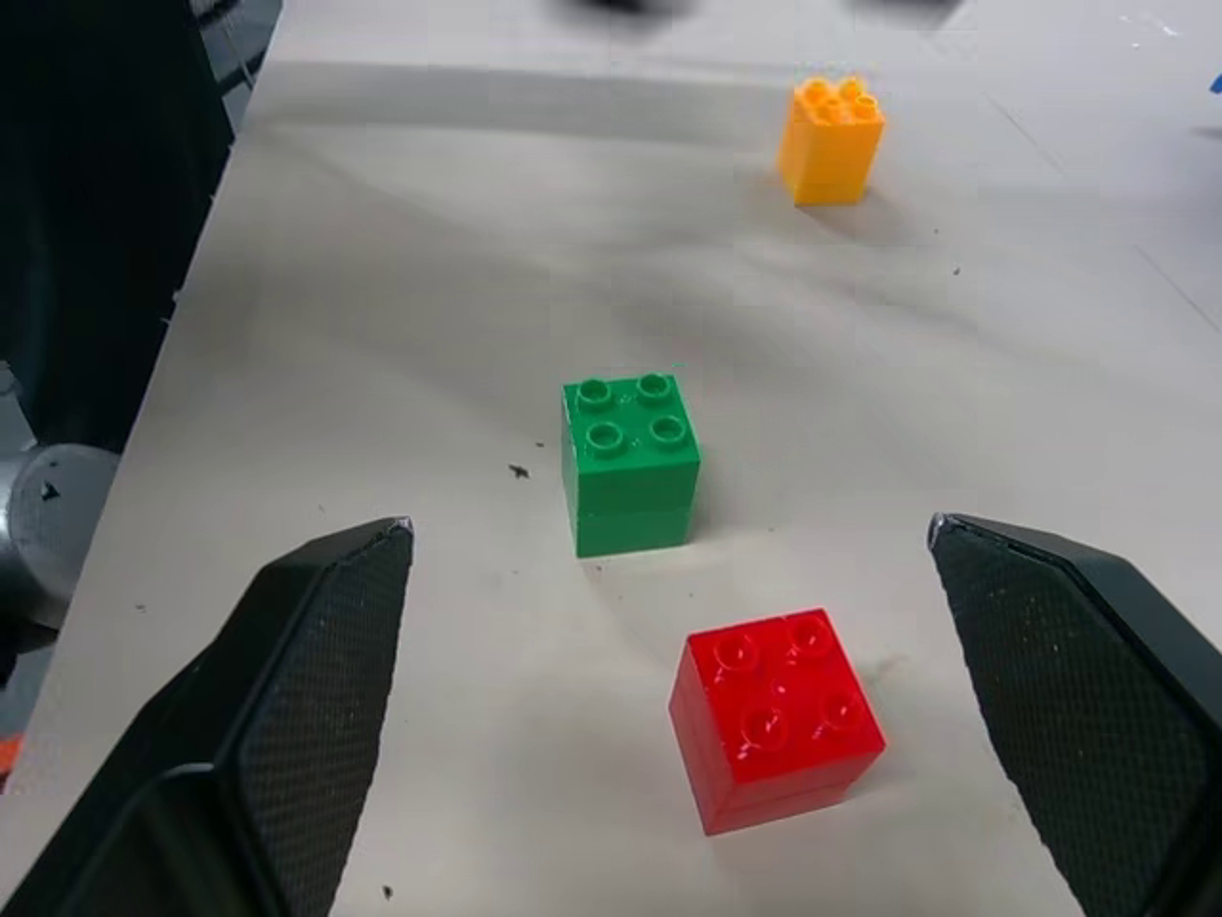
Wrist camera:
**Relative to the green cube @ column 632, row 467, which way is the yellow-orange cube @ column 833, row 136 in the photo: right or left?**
Right.

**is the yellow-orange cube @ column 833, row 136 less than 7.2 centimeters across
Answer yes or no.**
Yes.

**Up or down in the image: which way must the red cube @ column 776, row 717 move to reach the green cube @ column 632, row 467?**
Up.

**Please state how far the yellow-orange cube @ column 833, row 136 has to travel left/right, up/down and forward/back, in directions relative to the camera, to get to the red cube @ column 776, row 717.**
Left 5.8 centimeters, down 17.2 centimeters and back 15.3 centimeters.

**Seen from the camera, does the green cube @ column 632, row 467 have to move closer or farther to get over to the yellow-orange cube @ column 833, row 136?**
Farther.

